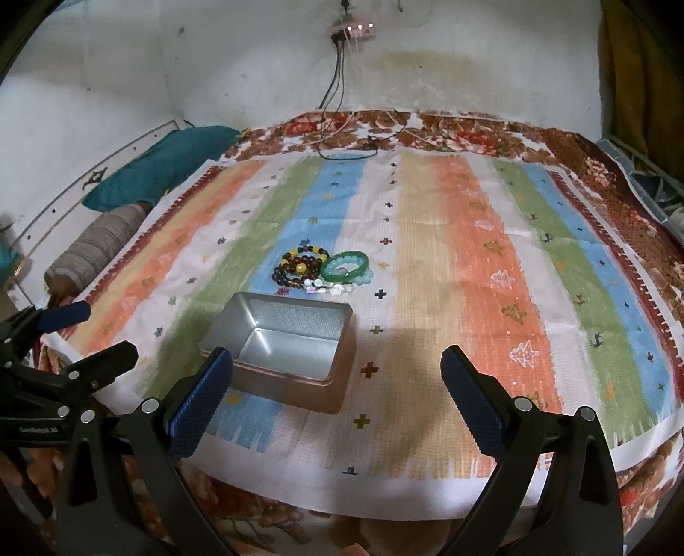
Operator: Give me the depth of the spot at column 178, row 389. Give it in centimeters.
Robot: about 7.5 centimeters
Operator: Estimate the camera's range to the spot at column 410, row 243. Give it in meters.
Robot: about 0.421 meters
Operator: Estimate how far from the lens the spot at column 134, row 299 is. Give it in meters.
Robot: about 0.396 meters
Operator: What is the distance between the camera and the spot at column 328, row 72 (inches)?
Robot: about 32.6 inches
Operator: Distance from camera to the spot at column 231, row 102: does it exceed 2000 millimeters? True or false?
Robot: false
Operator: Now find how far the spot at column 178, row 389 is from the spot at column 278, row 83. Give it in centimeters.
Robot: about 122.8 centimeters
